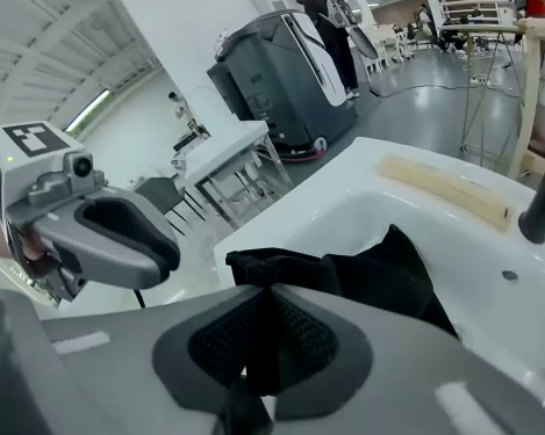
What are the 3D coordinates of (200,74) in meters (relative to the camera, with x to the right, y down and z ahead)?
(-0.589, -1.156, 1.107)

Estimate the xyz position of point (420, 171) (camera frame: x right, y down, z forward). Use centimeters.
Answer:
(22.8, -6.6, 22.0)

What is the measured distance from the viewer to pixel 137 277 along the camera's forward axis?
3.50 inches

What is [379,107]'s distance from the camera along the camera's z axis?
136.3cm

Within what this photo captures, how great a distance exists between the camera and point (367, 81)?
195.1cm

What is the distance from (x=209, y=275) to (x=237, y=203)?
2.524 feet

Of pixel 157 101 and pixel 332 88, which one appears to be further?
pixel 157 101

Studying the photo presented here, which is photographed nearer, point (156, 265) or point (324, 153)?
point (156, 265)

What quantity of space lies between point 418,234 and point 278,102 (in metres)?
1.189

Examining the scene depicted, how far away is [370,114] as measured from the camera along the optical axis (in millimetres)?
1344

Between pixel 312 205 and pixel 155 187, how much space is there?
182.7 centimetres

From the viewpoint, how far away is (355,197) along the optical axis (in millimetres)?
280

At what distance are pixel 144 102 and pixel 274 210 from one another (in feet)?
16.017

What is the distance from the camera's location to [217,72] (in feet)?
4.097

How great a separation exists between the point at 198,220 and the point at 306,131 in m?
1.808

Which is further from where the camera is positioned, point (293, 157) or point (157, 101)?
point (157, 101)

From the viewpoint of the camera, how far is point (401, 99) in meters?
1.300

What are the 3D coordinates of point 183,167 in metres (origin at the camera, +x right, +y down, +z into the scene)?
(-0.870, -0.475, 1.554)

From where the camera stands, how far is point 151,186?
1562mm

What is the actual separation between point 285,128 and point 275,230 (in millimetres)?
1133

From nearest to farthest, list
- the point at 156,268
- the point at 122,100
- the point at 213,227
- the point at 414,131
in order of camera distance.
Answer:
the point at 156,268
the point at 414,131
the point at 213,227
the point at 122,100

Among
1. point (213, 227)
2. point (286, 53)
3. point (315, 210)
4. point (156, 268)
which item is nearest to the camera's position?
point (156, 268)

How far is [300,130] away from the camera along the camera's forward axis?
1149 mm
